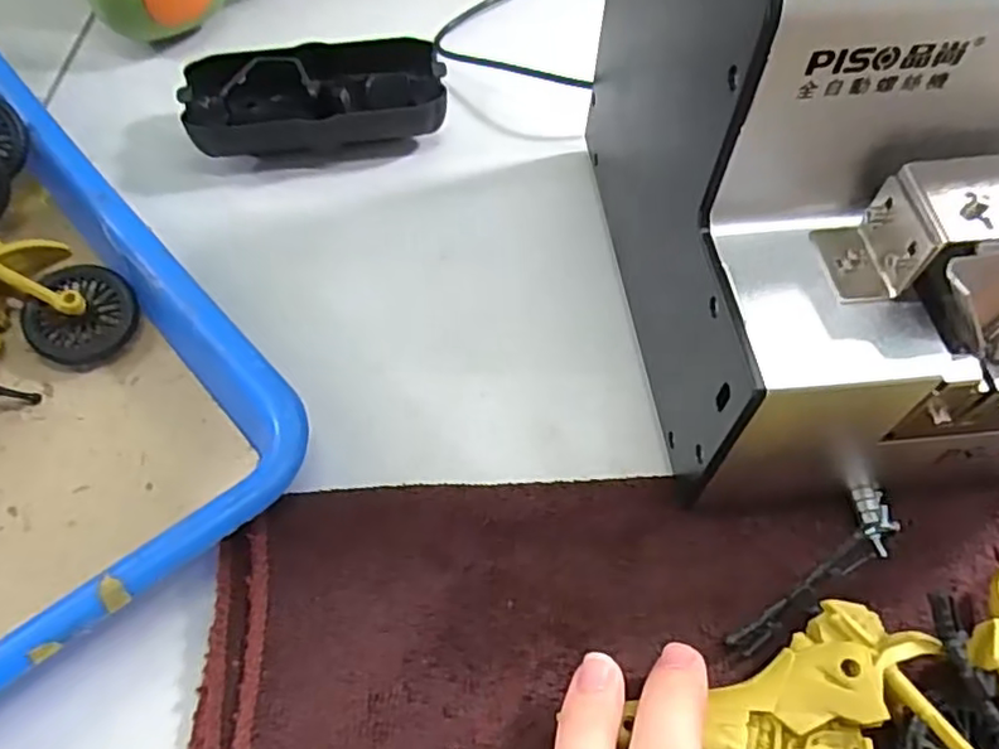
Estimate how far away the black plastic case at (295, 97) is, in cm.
32.1
